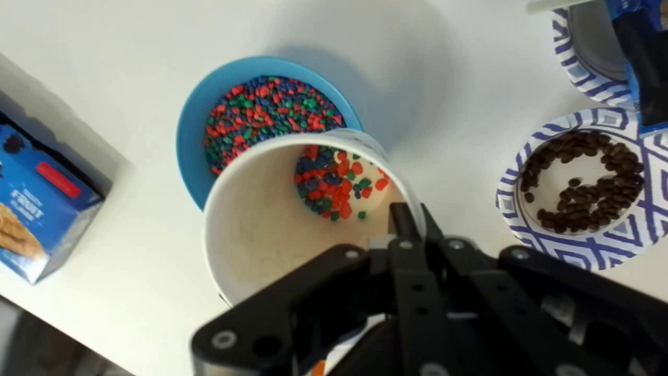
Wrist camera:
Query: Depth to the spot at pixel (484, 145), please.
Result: That's 361 mm.
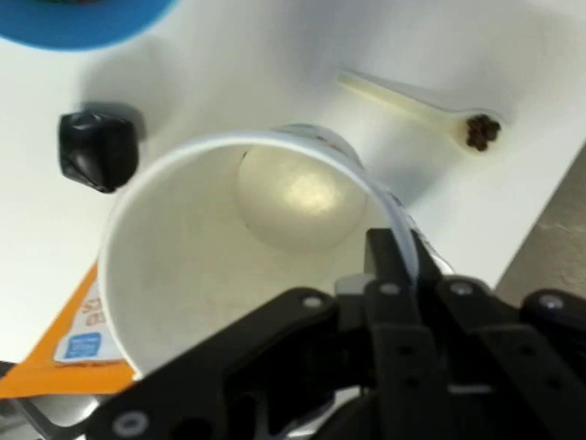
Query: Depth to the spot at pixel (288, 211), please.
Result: That's 240 mm.
